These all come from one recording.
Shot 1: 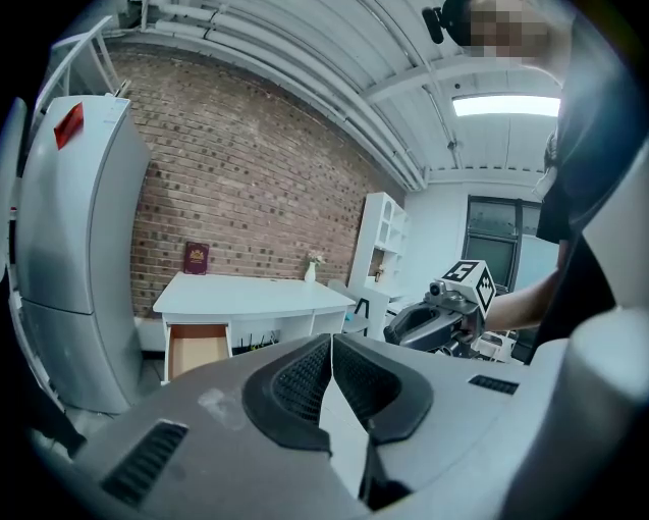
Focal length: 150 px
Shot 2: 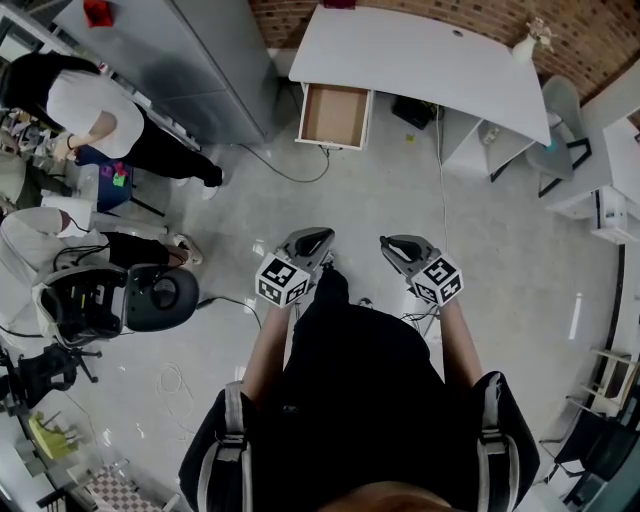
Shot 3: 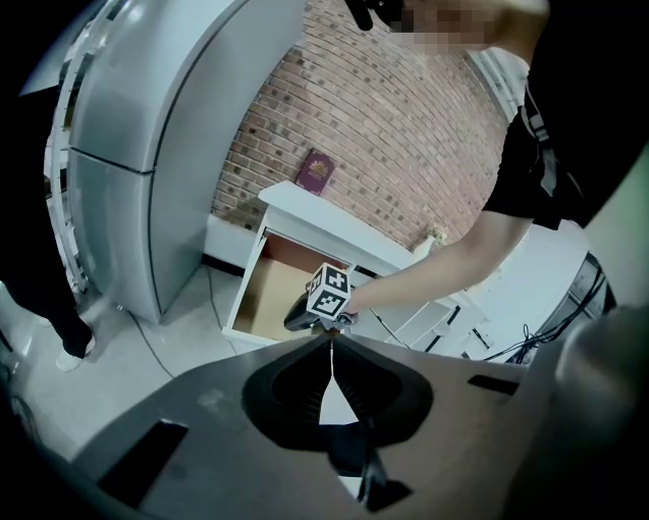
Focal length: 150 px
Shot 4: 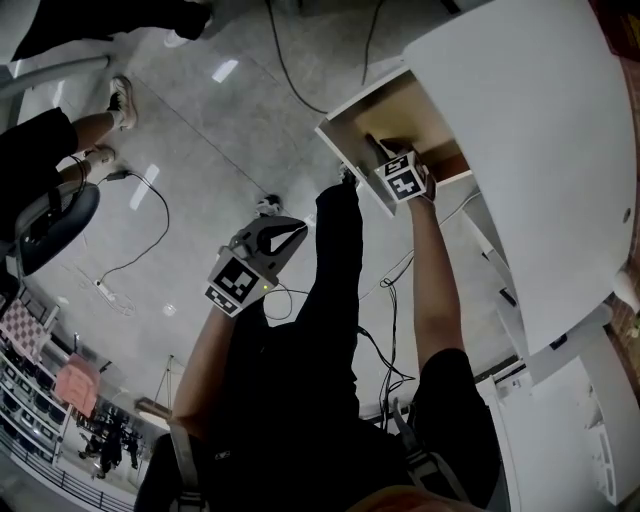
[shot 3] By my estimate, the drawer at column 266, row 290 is 0.46 meters from the camera.
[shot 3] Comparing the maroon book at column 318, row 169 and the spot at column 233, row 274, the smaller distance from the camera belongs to the maroon book at column 318, row 169.
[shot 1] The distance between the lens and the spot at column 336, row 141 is 1.51 meters.
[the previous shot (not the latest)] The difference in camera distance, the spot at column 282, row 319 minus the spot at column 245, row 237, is -0.49 meters.
